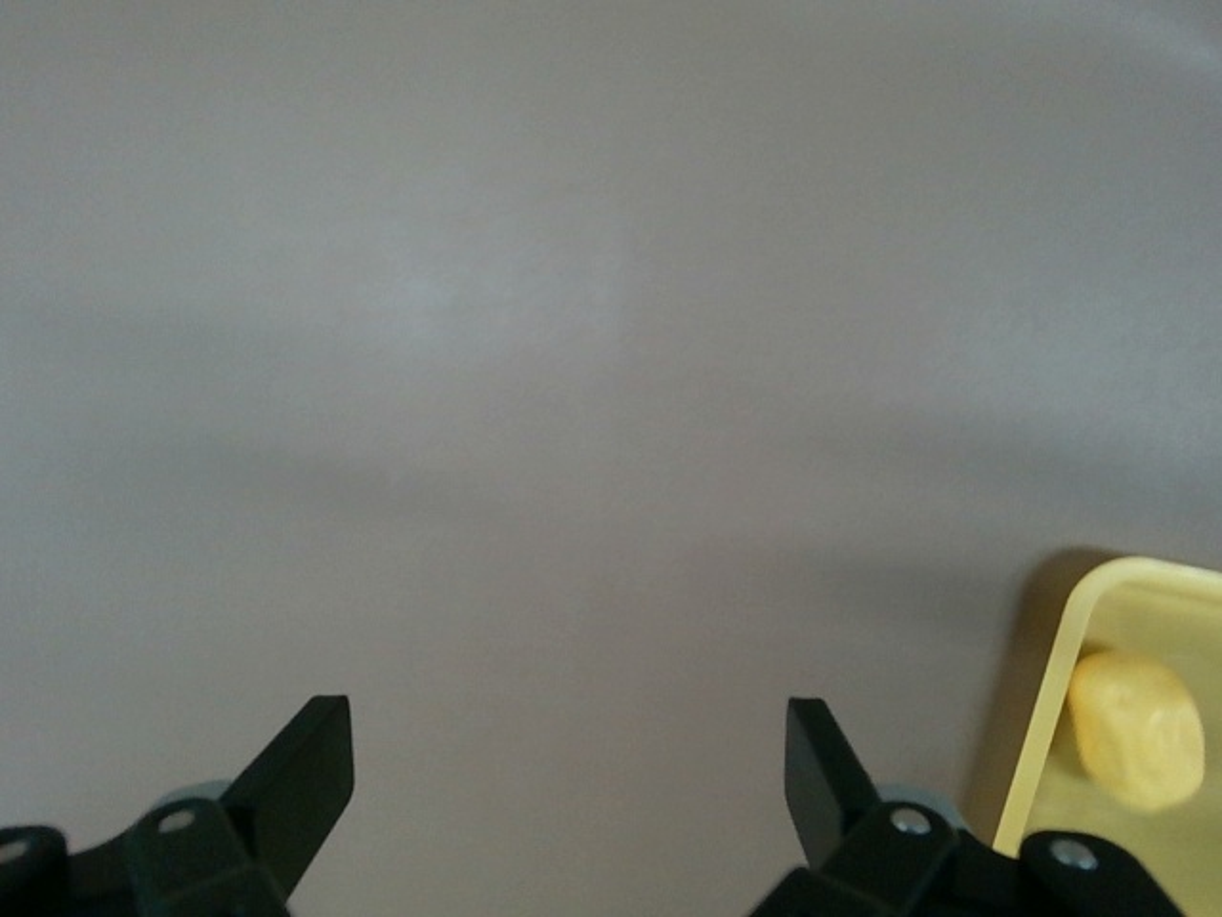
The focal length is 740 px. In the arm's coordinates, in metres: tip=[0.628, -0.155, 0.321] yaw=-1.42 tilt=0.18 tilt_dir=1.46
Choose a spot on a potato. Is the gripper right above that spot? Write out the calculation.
Potato: at (1138, 734)
Where the gripper would land: (687, 540)
Offset right in the picture ≈ 0.258 m
Offset up in the picture ≈ -0.107 m
Picture right, in the arm's axes = (cos(yaw), sin(yaw)) = (cos(-1.42), sin(-1.42)) = (0.150, -0.989)
Picture up, in the arm's axes = (-sin(yaw), cos(yaw)) = (0.989, 0.150)
Move = offset right × picture right + offset up × picture up = 0.258 × (0.150, -0.989) + (-0.107) × (0.989, 0.150) = (-0.067, -0.271) m
Goal = tip + move = (0.628, -0.155) + (-0.067, -0.271) = (0.561, -0.426) m
Length of the move = √((-0.067)² + (-0.271)²) = 0.279 m
Lined up (within 0.02 m)? 0.279 ≥ 0.02, so no
